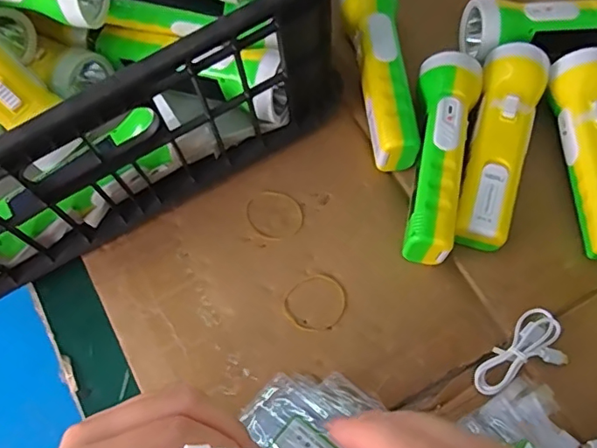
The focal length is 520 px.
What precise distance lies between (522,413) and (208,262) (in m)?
0.258

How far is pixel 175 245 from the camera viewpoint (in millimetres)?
423

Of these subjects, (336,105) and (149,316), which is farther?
(336,105)

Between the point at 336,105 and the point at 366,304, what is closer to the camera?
the point at 366,304

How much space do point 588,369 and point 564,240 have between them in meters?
0.107

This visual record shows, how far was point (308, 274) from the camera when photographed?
40.3 centimetres

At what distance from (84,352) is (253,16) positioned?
0.267 meters

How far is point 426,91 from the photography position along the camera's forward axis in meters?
0.433

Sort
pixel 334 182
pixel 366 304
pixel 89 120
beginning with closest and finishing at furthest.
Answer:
pixel 89 120 → pixel 366 304 → pixel 334 182

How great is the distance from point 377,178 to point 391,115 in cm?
5.4

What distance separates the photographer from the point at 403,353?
376 mm

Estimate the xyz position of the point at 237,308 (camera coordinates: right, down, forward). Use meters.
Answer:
(-0.047, 0.065, 0.396)

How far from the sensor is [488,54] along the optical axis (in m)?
0.460

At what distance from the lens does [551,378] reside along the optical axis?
0.360 metres

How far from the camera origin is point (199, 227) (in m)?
0.429

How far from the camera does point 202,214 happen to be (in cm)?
43.3

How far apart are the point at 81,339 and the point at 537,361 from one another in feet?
1.124

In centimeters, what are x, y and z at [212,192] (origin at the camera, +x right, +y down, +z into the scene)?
(-7.0, -2.4, 43.9)

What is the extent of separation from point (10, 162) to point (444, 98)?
0.308 m

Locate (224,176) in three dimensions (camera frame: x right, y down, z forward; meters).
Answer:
(-0.061, -0.037, 0.441)

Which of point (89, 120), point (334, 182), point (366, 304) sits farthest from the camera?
point (334, 182)

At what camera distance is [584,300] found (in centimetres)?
39.4

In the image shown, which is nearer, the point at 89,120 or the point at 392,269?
the point at 89,120
